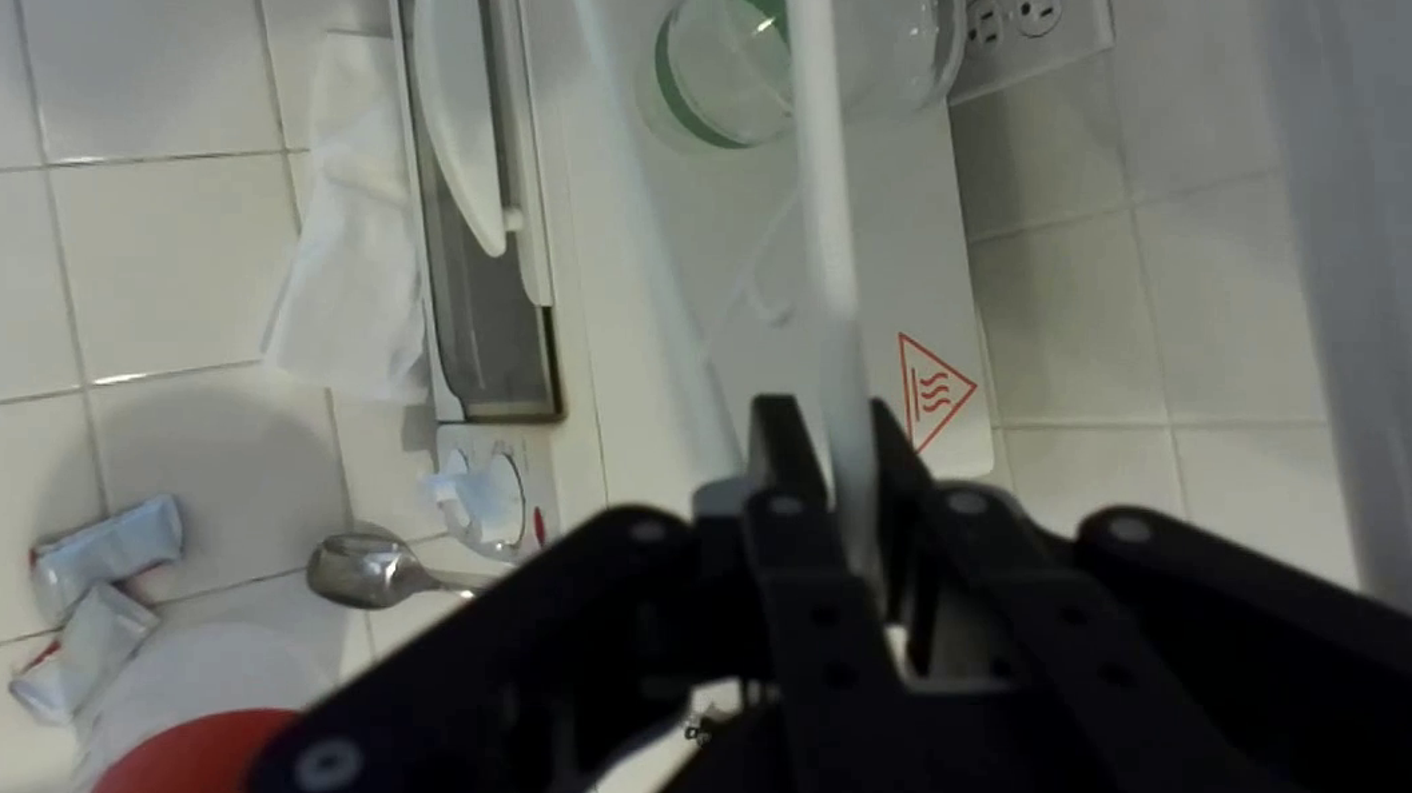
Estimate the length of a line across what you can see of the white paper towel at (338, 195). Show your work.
Physical span ≈ 19.8 cm
Edges: (332, 33), (346, 394)
Apparent span = √((346 - 332)² + (394 - 33)²) = 361 px
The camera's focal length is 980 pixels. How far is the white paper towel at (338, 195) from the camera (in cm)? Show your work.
Distance = focal length · physical span / apparent span = 980 · 19.8 / 361 = 53.8 cm
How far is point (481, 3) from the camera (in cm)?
37.7
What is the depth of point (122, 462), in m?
0.484
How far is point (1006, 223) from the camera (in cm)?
55.5
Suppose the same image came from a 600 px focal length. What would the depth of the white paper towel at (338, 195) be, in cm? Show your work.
Distance = focal length · physical span / apparent span = 600 · 19.8 / 361 = 32.9 cm
